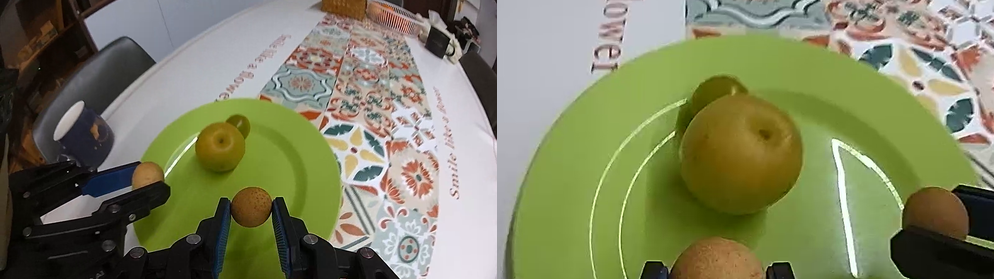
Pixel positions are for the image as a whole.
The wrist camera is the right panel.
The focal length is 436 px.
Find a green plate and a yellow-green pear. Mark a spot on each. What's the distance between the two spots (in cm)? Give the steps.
Green plate: pixel (580, 221), depth ≈ 17.3 cm
Yellow-green pear: pixel (741, 153), depth ≈ 15.7 cm
Gap in the image plane ≈ 7.1 cm
Depth gap = 17.3 - 15.7 = 1.6 cm
Total distance = √(gap in the image plane² + depth gap²) = √(7.1² + 1.6²) = 7.3 cm
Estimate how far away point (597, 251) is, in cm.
17.0
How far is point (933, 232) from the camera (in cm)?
12.4
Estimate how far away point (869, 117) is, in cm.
21.8
